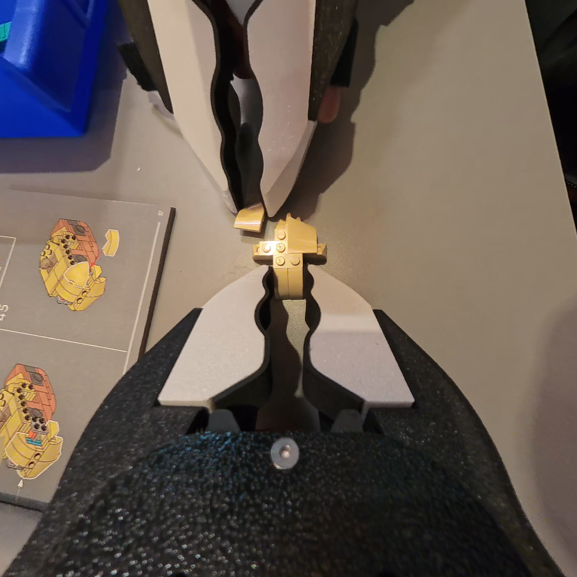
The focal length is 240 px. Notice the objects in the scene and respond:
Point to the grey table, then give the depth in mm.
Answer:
[437,280], 139 mm

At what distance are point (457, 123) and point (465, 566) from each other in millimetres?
204

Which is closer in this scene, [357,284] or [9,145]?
[357,284]

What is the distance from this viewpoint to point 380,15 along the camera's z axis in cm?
17.0

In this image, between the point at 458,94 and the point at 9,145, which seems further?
the point at 9,145

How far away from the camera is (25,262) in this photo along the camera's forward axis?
0.160 m

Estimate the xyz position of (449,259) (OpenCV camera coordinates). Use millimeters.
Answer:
(93, -17, 141)

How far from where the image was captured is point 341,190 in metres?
0.153

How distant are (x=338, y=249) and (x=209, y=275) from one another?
8.1 cm

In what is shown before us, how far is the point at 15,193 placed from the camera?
0.169m

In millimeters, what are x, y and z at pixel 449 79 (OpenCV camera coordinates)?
(105, -136, 158)

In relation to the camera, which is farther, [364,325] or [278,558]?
[364,325]

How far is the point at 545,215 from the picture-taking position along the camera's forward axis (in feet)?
0.459

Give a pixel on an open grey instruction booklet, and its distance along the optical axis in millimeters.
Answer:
[77,280], 155 millimeters

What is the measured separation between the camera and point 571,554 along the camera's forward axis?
0.114 m

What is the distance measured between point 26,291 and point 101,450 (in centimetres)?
16.9

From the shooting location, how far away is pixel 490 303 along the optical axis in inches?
5.31

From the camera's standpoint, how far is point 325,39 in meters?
0.091

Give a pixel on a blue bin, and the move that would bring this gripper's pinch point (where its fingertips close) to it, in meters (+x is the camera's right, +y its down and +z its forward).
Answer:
(40,77), offset (-0.131, -0.101, -0.014)

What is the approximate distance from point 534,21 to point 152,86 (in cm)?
28.8

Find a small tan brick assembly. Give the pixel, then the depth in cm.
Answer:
(288, 246), 13.3 cm
